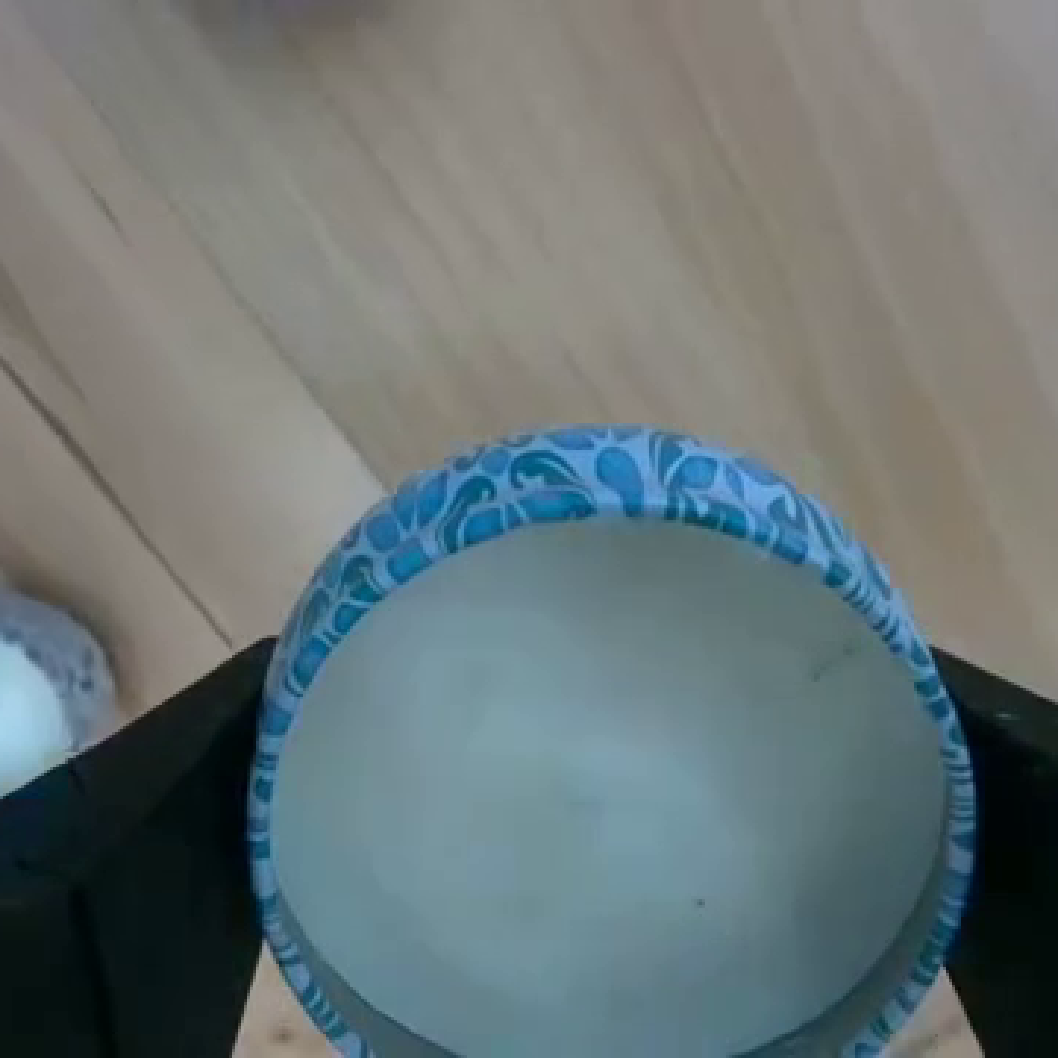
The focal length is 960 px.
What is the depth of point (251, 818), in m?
0.080
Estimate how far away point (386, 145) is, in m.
0.124
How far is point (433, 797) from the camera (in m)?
0.080
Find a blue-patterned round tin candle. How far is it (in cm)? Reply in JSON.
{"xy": [609, 780], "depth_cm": 8.0}
